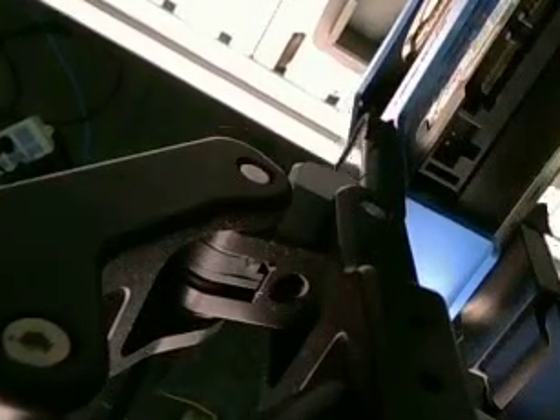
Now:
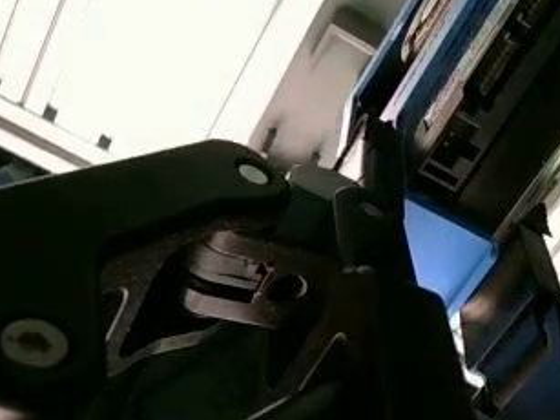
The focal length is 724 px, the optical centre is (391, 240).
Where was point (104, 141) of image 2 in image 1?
[169, 5]
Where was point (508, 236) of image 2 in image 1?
moved
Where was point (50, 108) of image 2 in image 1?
out of view
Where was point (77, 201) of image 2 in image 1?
on the gripper
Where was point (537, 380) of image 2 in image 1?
on the gripper
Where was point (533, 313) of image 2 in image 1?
on the gripper
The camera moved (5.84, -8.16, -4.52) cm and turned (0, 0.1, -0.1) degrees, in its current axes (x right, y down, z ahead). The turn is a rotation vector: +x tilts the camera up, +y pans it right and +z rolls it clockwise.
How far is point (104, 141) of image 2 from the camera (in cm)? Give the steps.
Same point in image 1: (169, 5)
Lens distortion: small
Corrected for the turn = (169, 5) rotated by (0, -0.1, 0.1) degrees = (168, 4)
Parallax in y = 4 − 141 = -137 px
Pixels from centre = 4 − 240 = -236 px
Depth = (focal length × move down − pixels from centre × move ahead) ÷ parallax = (724 × (-8.16) − (-236) × (-4.52)) ÷ (-137) = (-5907.84 − 1066.72) ÷ (-137) = -6974.56 ÷ (-137) = 50.9 cm
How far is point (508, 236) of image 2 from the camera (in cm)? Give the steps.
Same point in image 1: it moved, so can't triangulate
Estimated depth ≈ 14.0 cm
